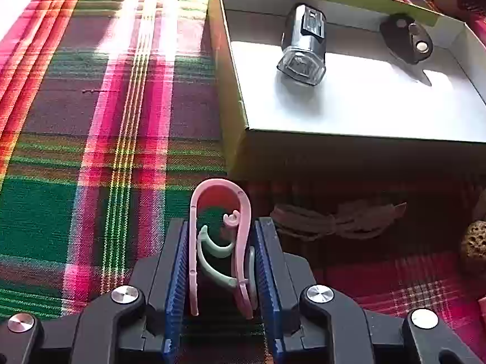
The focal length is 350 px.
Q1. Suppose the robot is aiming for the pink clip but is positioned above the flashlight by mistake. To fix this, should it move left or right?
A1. left

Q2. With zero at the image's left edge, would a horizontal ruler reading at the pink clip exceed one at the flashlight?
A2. no

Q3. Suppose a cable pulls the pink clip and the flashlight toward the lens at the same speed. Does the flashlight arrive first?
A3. no

